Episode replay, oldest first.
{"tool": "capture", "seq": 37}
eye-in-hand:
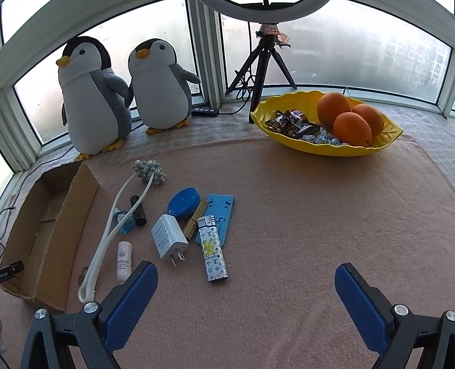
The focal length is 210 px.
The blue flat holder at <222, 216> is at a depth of 27 cm.
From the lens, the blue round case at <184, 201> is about 28 cm away.
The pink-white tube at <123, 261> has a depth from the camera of 23 cm.
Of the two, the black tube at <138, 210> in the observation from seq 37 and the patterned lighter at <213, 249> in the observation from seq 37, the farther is the black tube.
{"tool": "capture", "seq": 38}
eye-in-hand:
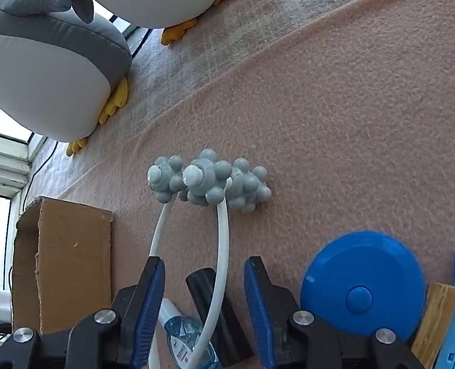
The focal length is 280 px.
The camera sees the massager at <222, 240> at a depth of 11 cm.
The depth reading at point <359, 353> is 6 cm.
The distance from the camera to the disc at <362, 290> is 8 cm.
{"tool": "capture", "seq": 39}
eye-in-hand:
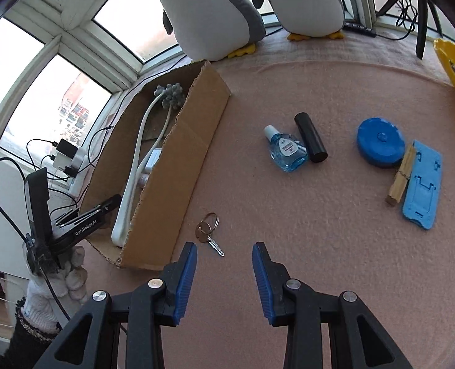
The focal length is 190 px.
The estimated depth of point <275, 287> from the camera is 7 cm.
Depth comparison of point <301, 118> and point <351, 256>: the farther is point <301, 118>.
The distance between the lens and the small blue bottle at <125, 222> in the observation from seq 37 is 27 cm.
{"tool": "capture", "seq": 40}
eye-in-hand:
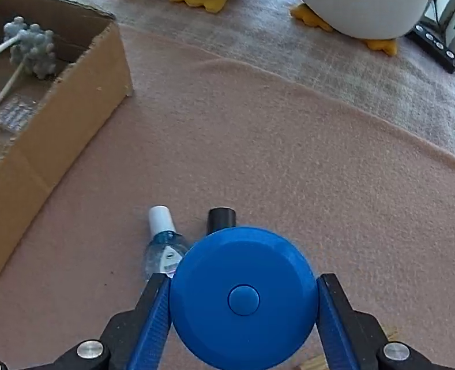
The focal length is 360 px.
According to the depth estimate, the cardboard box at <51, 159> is 19 cm from the camera.
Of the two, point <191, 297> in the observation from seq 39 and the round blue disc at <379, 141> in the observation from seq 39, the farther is point <191, 297> in the observation from seq 39.
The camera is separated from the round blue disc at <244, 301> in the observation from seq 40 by 11 cm.
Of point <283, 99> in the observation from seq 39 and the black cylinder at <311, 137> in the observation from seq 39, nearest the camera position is the black cylinder at <311, 137> in the observation from seq 39.
